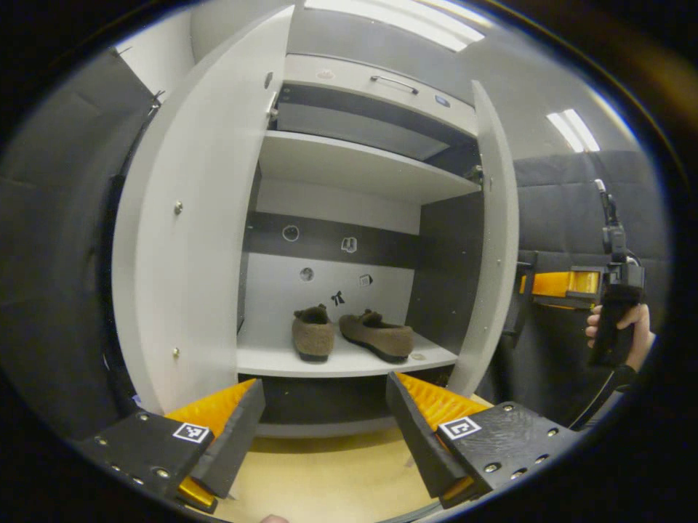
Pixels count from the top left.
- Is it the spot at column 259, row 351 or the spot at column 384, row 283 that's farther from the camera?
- The spot at column 384, row 283
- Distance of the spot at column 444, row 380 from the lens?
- 501 millimeters
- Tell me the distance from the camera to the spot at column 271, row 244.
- 607 millimeters
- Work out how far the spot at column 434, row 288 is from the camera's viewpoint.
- 638 millimeters
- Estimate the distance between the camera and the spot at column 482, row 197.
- 478 millimeters
